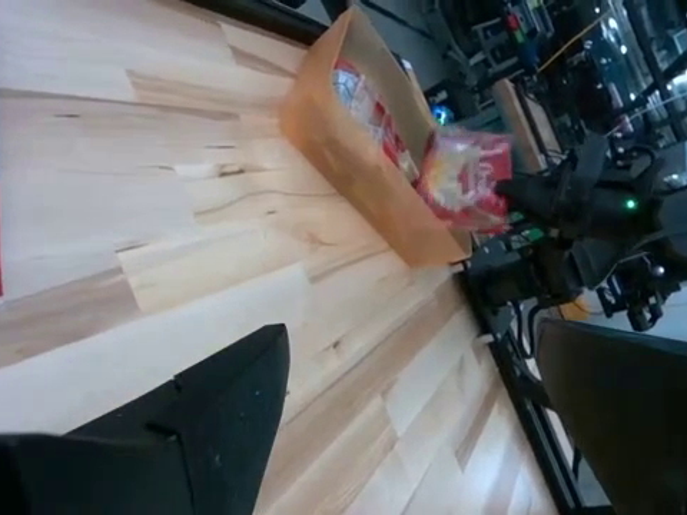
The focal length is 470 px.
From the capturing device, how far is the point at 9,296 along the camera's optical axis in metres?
0.208

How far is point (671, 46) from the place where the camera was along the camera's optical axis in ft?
9.177

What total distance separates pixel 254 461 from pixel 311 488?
25.4 centimetres

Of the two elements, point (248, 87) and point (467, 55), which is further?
point (467, 55)

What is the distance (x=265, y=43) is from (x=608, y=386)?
45.2cm

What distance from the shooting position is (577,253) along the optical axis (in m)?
0.537

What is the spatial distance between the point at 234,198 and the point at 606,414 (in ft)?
0.994

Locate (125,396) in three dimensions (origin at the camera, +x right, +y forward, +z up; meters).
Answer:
(-0.108, 0.233, -0.069)

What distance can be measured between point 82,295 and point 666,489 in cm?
24.4

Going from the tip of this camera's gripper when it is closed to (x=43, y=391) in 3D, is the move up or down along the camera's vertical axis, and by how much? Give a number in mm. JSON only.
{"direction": "down", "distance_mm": 38}

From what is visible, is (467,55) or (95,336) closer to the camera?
(95,336)

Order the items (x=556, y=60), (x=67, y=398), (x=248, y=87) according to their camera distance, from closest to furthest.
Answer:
1. (x=67, y=398)
2. (x=248, y=87)
3. (x=556, y=60)

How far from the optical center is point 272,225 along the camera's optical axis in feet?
1.214

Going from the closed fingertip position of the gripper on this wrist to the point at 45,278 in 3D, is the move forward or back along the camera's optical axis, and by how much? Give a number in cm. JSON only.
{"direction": "forward", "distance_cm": 11.4}

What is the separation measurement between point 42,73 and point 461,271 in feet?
1.739

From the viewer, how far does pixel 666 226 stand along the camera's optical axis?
41.2 centimetres

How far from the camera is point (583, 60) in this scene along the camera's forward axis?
300.0 centimetres

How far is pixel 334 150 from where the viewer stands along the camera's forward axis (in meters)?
0.429

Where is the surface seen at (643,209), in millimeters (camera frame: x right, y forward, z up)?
(282, 418, 45)

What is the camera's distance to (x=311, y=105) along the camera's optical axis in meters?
0.401

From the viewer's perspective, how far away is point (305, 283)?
1.237 feet

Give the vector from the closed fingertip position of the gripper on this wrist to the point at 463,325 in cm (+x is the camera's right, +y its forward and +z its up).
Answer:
(14.4, 50.3, -7.0)

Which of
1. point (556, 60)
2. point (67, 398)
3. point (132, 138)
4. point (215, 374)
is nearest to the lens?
point (215, 374)

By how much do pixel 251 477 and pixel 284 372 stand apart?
0.024 meters

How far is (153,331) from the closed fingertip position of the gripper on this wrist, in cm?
19.2

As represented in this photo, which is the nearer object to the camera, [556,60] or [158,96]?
[158,96]

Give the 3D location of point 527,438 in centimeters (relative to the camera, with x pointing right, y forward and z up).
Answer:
(26.9, 65.8, -26.5)
